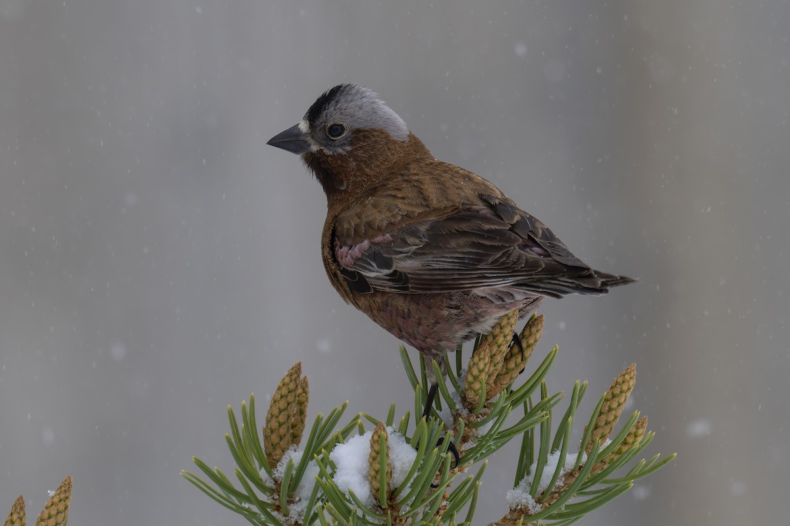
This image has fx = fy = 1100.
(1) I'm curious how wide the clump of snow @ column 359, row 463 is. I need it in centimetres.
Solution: about 3.1 cm
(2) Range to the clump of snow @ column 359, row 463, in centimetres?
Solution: about 39.9 cm
